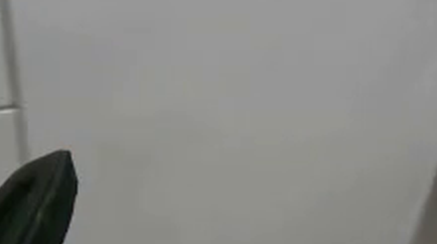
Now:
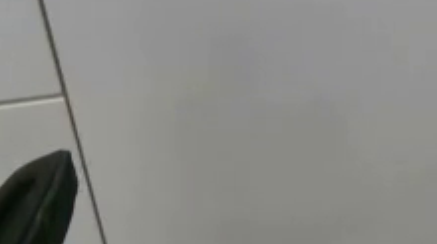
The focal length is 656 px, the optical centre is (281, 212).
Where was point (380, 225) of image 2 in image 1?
[290, 227]
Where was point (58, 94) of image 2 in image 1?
[8, 105]
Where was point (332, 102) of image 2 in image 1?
[259, 115]
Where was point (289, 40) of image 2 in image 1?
[227, 58]
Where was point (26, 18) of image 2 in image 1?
out of view
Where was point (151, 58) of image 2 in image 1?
[104, 73]
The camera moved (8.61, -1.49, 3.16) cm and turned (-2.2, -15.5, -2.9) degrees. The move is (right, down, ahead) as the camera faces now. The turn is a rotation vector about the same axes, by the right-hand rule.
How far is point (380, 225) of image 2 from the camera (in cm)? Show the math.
Match in image 1: (290, 227)
Lens distortion: small
Corrected for the turn = (290, 227) rotated by (2.2, 15.5, 2.9) degrees = (472, 207)
Disparity in x = 472 - 380 = 92 px
Pixels from centre = 472 - 281 = 191 px
Depth = (focal length * move right - pixels from centre * move ahead) / disparity = (656 * 8.61 - 191 * 3.16) / 92 = (5648.16 - 603.56) / 92 = 5044.6 / 92 = 54.8 cm
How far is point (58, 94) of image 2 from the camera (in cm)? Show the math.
Match in image 1: (8, 105)
Lens distortion: small
Corrected for the turn = (8, 105) rotated by (2.2, 15.5, 2.9) degrees = (204, 79)
Disparity in x = 204 - 58 = 146 px
Pixels from centre = 204 - 281 = -77 px
Depth = (focal length * move right - pixels from centre * move ahead) / disparity = (656 * 8.61 - (-77) * 3.16) / 146 = (5648.16 - (-243.32)) / 146 = 5891.48 / 146 = 40.4 cm
